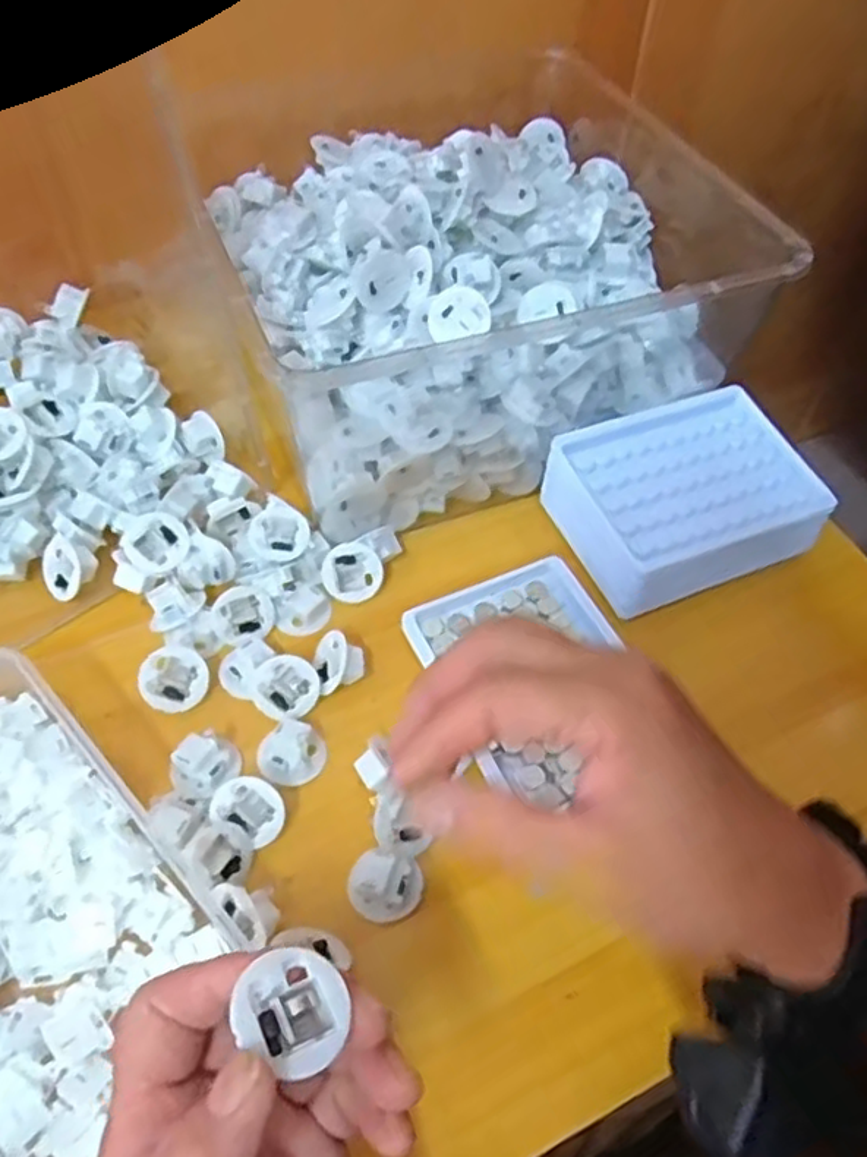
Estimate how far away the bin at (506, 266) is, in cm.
54.1
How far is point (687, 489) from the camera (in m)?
0.45
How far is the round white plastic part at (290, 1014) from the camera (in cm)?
23.7
